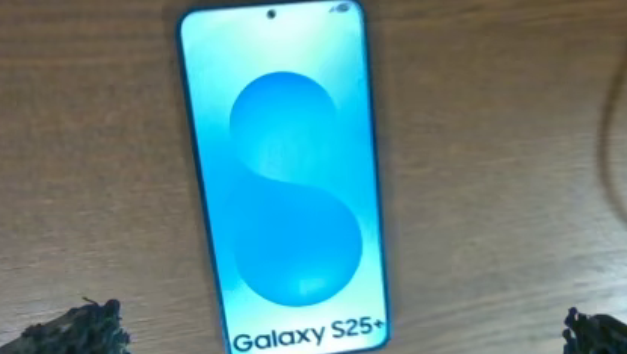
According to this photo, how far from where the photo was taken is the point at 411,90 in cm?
21.4

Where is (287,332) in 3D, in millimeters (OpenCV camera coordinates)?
(-11, 70, 226)

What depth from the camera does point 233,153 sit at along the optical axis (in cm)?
20.8

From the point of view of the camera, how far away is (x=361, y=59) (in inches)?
7.93

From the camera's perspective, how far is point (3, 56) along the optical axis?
20.3 cm

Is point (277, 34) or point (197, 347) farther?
point (197, 347)

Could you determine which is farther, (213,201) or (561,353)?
(561,353)

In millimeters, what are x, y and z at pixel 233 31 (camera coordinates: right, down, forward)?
(-31, -58, 197)

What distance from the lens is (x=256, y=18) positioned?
7.73 inches

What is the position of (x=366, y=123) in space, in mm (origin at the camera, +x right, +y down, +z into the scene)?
(23, -23, 207)

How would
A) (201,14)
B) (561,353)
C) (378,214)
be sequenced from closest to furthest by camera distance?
(201,14)
(378,214)
(561,353)

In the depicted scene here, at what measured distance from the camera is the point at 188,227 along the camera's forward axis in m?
0.222

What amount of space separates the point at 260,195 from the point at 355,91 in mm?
60

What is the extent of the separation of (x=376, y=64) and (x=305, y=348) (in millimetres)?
133

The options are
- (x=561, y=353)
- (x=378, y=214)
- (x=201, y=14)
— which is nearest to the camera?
(x=201, y=14)

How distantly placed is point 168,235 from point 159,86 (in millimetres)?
64

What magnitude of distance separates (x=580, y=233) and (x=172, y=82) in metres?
0.204

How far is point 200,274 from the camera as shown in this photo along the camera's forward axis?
22.7 centimetres

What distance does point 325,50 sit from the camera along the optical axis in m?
0.200

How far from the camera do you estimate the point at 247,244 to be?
217 mm

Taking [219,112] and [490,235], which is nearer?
[219,112]

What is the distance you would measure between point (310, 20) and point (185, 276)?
0.125 metres

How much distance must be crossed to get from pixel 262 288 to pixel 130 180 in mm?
73
